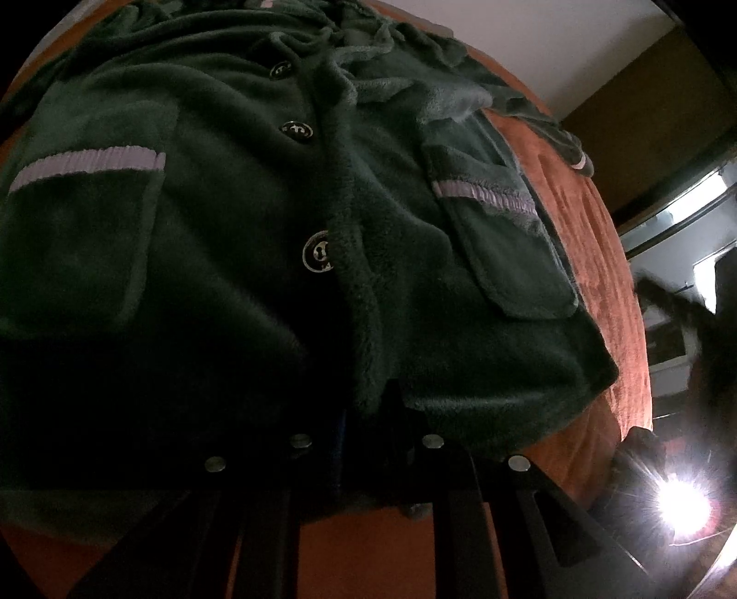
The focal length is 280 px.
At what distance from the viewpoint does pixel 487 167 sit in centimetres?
21.6

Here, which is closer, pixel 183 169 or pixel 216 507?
pixel 216 507

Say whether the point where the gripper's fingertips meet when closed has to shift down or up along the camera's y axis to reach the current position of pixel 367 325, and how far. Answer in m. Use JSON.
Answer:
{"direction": "up", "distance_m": 0.029}

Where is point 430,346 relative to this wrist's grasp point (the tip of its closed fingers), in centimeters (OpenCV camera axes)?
(3.4, -1.6, 1.6)

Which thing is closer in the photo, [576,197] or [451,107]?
[451,107]

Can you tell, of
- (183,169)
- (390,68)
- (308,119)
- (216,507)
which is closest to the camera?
(216,507)

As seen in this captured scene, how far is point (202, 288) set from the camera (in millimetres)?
106

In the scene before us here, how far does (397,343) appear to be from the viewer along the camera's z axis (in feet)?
0.448

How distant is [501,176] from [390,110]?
117mm

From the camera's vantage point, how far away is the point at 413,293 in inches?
5.95

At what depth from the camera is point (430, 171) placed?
0.636 ft

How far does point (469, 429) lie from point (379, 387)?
6.3 cm

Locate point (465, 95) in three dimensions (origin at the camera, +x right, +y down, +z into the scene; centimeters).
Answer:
(11.9, -25.9, 25.4)

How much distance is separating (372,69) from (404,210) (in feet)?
0.666

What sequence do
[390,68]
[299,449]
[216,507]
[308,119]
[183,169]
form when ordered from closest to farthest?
[216,507] → [299,449] → [183,169] → [308,119] → [390,68]

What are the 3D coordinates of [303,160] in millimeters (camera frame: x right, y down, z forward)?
(-36, -86, 143)

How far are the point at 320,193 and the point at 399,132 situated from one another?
0.379 feet

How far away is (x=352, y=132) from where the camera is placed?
177mm

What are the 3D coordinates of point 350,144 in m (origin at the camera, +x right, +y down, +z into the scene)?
(-0.010, -0.102, 0.154)

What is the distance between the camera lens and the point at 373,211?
0.146 metres

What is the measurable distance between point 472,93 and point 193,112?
12.58 inches

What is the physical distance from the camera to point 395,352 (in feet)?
0.444

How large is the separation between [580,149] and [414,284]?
605 mm

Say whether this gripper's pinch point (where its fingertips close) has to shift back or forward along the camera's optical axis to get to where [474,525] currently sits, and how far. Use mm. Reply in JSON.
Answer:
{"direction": "back", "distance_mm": 83}

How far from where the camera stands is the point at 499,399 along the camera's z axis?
148mm

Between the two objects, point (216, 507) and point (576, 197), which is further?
point (576, 197)

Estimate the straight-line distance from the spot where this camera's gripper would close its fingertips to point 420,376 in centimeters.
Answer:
2.9
